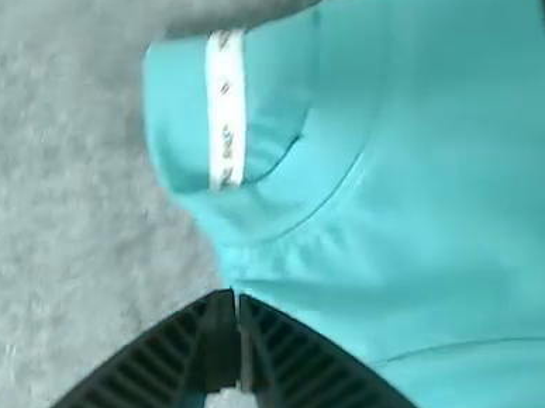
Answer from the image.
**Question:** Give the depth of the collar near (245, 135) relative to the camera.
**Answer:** about 0.191 m

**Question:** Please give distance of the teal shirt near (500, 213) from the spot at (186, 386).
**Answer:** about 0.126 m

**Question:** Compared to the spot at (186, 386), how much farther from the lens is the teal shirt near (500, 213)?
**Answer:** about 0.090 m

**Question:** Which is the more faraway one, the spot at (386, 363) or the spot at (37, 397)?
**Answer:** the spot at (37, 397)

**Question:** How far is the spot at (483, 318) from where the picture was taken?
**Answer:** about 0.198 m

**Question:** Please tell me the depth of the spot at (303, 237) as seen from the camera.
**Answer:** about 0.196 m

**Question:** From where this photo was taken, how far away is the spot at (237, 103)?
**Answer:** about 0.189 m

